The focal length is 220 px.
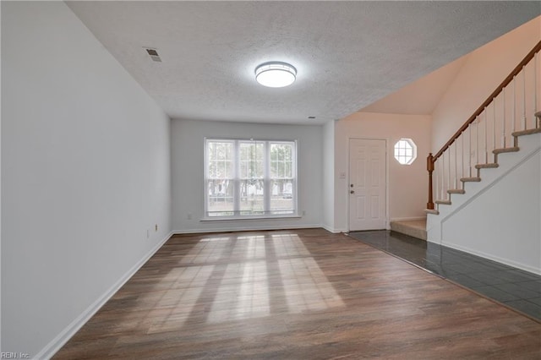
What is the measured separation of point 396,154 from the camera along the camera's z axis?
17.4 ft

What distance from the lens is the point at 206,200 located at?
497cm

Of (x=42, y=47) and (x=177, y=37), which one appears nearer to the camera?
(x=42, y=47)

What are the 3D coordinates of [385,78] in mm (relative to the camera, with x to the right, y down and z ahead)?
(1456, -1285, 2803)

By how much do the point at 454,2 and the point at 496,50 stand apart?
3.81 meters

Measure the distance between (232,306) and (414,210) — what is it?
16.3 feet

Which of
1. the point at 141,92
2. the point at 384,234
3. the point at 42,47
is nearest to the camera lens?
the point at 42,47

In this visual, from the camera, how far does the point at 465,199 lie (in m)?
3.56

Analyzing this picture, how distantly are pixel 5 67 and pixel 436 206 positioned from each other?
5.50m

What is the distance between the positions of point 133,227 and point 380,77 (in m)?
3.65

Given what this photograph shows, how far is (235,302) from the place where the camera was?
7.09 ft

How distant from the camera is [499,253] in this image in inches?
122

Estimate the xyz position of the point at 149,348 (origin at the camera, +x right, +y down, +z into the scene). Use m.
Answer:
(-0.85, 1.19, 1.56)

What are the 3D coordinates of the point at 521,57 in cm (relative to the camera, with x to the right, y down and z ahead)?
(407, -200, 361)

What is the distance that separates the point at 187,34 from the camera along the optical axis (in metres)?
1.93

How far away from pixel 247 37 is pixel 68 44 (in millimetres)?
1374

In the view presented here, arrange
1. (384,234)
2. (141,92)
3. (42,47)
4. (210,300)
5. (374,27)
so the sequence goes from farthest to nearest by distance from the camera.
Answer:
(384,234) → (141,92) → (210,300) → (374,27) → (42,47)

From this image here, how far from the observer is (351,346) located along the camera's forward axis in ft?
5.18

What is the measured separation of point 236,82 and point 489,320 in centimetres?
349

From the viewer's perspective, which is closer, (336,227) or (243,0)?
(243,0)

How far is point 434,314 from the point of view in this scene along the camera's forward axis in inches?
75.7

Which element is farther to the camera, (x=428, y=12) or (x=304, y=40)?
(x=304, y=40)

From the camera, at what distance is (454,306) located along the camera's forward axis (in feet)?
6.68
